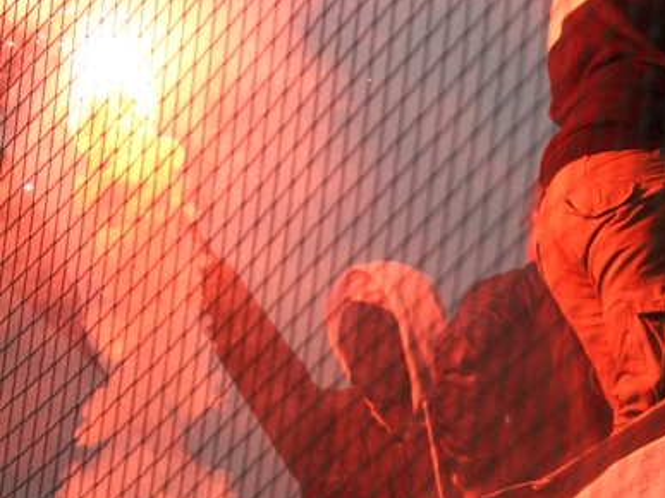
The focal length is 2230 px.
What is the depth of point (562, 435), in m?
4.583
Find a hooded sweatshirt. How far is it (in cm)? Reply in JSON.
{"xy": [346, 431], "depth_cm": 495.0}
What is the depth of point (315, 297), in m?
5.069
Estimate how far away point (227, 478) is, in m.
5.120
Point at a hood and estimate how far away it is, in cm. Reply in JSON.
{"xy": [402, 306], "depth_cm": 491.9}
